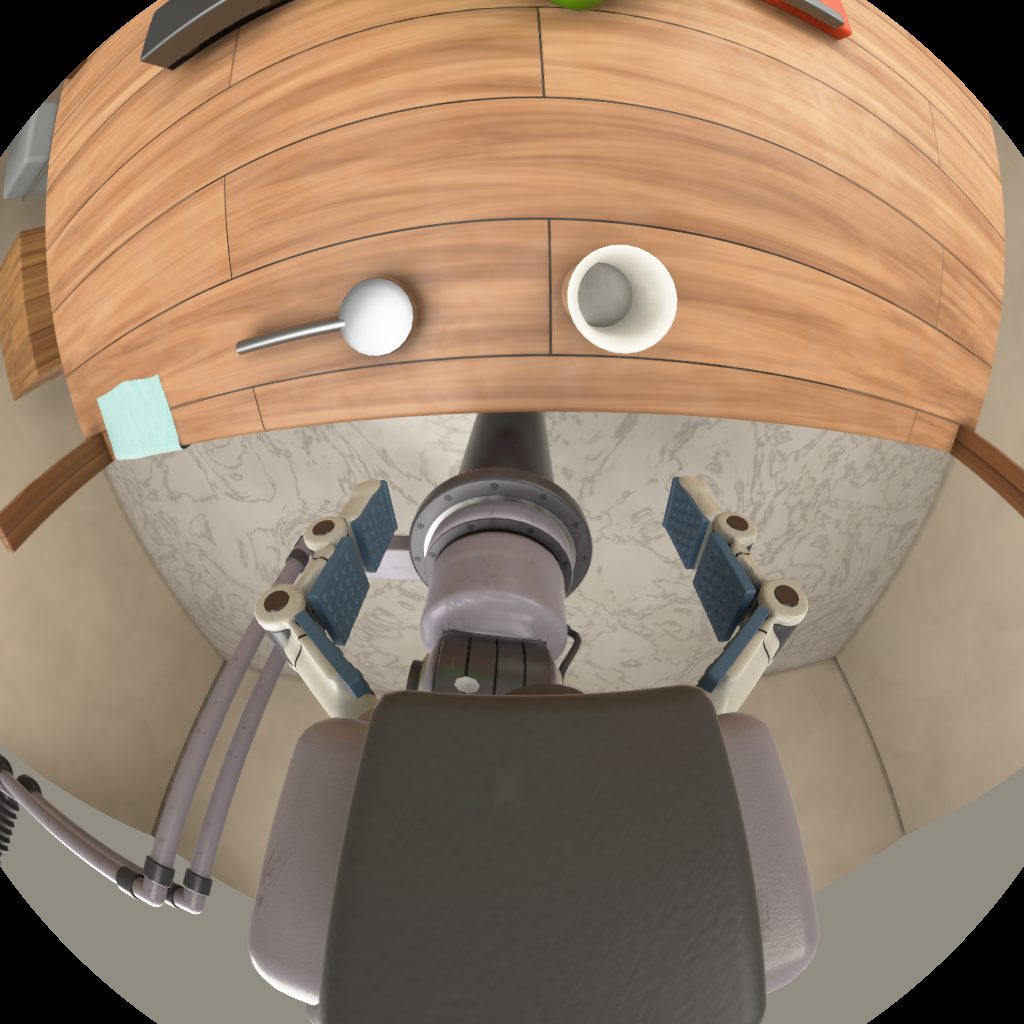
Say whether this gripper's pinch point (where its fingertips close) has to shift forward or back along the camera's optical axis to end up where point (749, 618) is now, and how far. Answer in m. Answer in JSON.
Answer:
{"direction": "back", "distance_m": 0.065}

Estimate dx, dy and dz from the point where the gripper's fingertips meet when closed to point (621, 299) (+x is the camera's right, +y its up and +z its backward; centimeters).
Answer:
(9.2, 18.7, -15.1)

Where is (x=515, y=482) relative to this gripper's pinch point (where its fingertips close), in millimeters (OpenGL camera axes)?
(-4, 19, -152)

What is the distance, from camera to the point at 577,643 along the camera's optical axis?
26.3cm

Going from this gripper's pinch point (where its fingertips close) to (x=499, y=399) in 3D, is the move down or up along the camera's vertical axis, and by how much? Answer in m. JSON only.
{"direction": "up", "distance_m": 0.106}

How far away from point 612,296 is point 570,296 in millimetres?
101

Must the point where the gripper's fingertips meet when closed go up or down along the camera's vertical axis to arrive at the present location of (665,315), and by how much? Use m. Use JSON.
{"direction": "up", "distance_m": 0.135}

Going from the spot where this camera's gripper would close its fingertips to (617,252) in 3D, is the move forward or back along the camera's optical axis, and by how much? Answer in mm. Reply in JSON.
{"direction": "forward", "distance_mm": 63}

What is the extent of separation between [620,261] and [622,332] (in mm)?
59

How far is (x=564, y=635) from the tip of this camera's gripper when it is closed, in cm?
15.1

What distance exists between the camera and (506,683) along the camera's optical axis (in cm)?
19.4

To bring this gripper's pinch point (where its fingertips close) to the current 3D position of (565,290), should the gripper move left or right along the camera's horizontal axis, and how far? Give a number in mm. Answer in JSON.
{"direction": "right", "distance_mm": 37}

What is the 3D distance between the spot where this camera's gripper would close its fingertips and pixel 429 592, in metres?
0.157

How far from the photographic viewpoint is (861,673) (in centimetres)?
177.9

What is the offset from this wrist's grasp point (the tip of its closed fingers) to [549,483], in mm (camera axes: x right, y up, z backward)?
(24, 19, -164)

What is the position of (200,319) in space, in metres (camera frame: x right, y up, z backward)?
(-0.362, 0.224, -0.288)

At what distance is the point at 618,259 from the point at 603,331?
0.067 meters

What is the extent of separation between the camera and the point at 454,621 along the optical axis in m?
0.234

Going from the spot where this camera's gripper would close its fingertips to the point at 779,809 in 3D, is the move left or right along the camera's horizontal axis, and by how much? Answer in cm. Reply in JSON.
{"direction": "right", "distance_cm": 2.9}

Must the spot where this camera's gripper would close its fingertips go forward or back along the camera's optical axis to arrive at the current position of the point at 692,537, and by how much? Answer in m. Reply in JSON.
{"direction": "back", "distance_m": 0.024}
